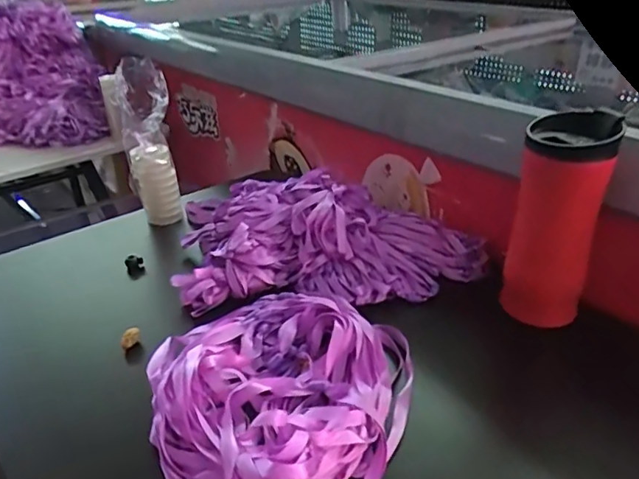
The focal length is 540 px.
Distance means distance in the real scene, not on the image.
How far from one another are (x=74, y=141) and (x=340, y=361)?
1.061 meters

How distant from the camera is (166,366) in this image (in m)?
0.438

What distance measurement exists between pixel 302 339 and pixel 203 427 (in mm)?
130

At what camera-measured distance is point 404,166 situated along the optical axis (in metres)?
0.733

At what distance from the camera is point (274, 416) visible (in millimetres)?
347

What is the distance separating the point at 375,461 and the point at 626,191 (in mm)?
321

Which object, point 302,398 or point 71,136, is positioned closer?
point 302,398

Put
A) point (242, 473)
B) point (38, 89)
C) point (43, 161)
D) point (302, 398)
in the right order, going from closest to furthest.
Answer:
point (242, 473)
point (302, 398)
point (43, 161)
point (38, 89)

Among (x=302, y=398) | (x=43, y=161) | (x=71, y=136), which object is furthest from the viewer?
(x=71, y=136)

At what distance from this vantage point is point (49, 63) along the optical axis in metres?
1.511

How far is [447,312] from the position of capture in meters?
0.586

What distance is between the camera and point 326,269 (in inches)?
23.05

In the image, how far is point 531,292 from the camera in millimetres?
498

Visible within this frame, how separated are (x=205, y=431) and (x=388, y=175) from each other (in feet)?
1.548

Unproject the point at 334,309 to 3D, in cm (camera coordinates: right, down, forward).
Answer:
(1.3, 6.2, 47.5)

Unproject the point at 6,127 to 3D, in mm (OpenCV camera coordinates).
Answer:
(-725, -260, 1243)

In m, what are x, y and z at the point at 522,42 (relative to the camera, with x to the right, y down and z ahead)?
(0.450, -0.436, 1.178)

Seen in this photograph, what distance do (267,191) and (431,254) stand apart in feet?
0.698

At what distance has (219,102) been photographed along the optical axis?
1.074 meters

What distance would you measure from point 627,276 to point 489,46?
2.632 ft

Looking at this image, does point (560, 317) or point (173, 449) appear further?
point (560, 317)

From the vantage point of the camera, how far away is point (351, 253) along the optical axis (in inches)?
23.24

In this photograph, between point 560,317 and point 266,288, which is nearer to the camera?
point 560,317
